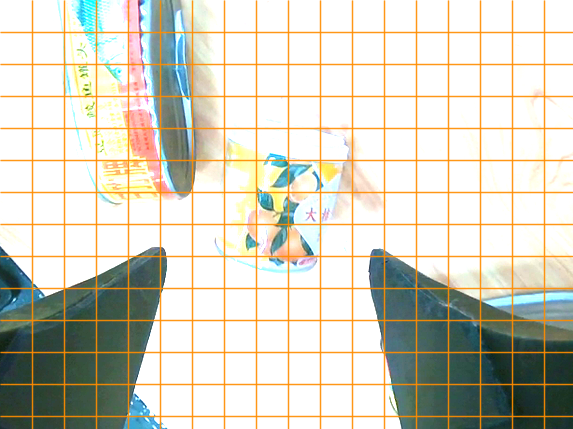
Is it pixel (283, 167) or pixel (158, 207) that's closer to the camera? Pixel (283, 167).
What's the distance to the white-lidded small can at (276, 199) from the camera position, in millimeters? 182 millimetres.
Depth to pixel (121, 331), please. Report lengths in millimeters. 110 millimetres.
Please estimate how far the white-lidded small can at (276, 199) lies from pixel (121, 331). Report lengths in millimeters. 96 millimetres.
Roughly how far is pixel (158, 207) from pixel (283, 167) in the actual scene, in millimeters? 131 millimetres.
